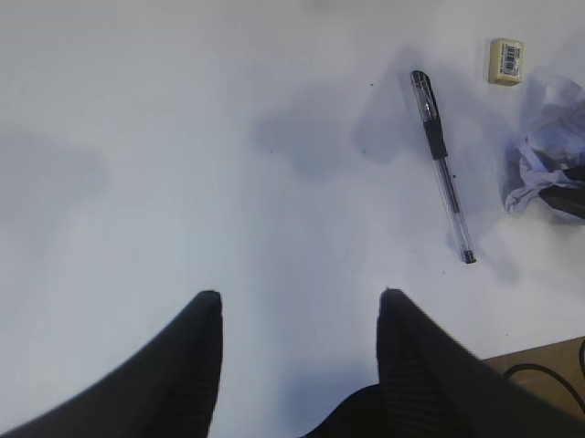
Where is the eraser left-right relative to the gripper fingers, and how far? Roughly is fine.
Answer: right by 162 millimetres
Where is the waste paper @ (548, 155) left-right relative to the gripper fingers, and how far? Roughly is fine.
Answer: right by 187 millimetres
Where is the pen left-right relative to the gripper fingers, and how far? Roughly is fine.
Answer: right by 110 millimetres
In the direction the gripper is pointing, how far off is the pen? Roughly is fine.
Answer: 232 millimetres
